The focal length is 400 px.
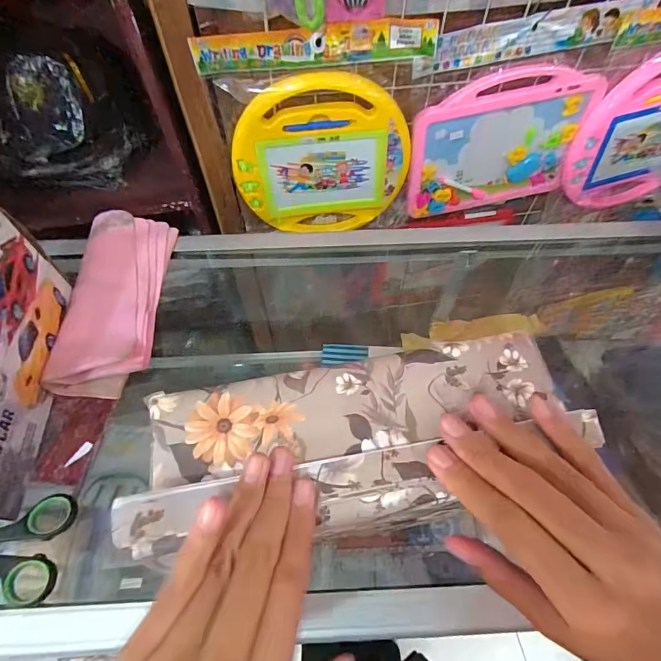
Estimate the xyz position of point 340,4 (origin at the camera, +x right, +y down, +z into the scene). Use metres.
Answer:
(0.012, -0.393, 0.482)

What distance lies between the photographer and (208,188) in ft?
2.262

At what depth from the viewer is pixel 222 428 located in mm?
201

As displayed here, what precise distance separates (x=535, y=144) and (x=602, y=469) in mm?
669

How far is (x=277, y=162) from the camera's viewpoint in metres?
0.630

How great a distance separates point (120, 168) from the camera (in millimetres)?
729

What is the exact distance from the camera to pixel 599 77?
1.942ft

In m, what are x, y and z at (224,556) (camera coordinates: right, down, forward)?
(-0.042, 0.089, 0.159)

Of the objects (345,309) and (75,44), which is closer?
(75,44)

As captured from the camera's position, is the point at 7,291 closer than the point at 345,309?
Yes

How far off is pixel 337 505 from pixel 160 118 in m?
0.616

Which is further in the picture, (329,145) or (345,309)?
(345,309)

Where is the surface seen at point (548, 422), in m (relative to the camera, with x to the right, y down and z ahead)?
(0.104, 0.044, 0.191)

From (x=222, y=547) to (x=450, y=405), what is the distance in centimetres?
12.5

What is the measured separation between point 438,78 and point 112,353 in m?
0.554

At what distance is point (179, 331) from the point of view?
2.988 feet

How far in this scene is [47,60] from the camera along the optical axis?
62.8cm

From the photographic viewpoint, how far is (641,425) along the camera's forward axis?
493 millimetres

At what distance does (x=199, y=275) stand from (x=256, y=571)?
0.788 meters

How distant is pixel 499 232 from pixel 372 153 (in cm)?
36.3

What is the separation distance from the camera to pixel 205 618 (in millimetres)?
145

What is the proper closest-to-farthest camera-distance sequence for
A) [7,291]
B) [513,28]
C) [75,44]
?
[7,291] < [513,28] < [75,44]

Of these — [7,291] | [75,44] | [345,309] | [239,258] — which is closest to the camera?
[7,291]
